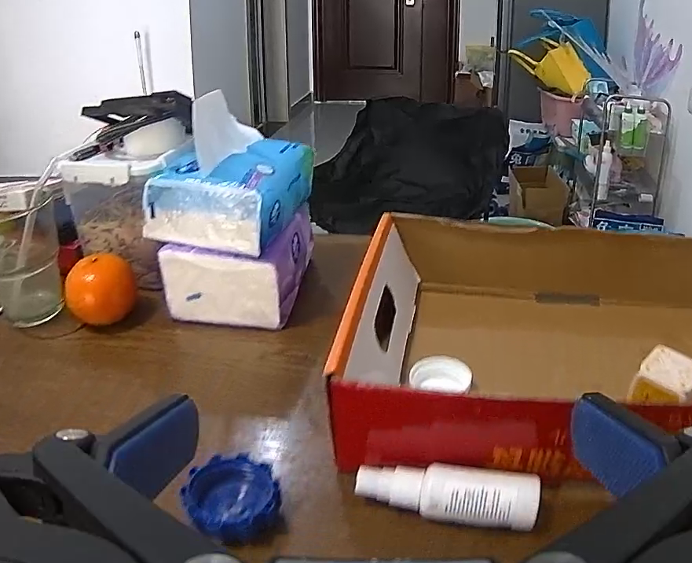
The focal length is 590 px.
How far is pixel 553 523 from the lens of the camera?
0.288 meters

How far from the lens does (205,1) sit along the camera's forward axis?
101.89 inches

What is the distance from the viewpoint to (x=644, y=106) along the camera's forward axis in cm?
174.7

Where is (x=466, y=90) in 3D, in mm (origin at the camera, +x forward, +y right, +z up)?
(4156, 886, 1423)

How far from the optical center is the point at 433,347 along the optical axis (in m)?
0.439

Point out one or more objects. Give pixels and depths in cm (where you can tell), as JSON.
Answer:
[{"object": "red cardboard box", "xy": [547, 428], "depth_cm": 28.4}, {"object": "blue cap", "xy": [232, 497], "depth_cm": 30.2}, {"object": "white cap", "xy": [440, 373]}, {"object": "glass", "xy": [17, 256]}, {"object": "small cream-and-yellow container", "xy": [664, 373], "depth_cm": 33.9}, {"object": "white spray bottle", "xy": [453, 494], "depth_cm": 28.3}]

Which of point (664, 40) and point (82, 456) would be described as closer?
point (82, 456)

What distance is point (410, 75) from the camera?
449.8 cm

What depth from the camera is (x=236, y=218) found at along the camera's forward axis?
0.427m

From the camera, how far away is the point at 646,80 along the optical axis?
6.468 ft

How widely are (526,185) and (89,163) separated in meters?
2.111

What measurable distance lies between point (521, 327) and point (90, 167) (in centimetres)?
38.6

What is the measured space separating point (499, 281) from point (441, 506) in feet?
0.842

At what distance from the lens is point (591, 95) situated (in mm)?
1984

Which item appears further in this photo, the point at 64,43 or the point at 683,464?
the point at 64,43

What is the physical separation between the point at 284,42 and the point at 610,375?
3785 millimetres

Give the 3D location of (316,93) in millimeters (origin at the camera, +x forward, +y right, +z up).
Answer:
(4700, -253, 1545)

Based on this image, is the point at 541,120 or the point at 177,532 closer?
the point at 177,532
